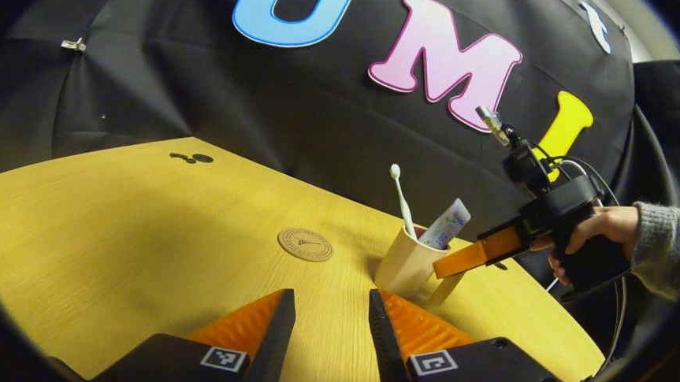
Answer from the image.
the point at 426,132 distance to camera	22.5 inches
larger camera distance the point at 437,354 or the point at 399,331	the point at 399,331
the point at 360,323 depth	10.8 inches
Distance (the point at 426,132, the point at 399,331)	22.0 inches
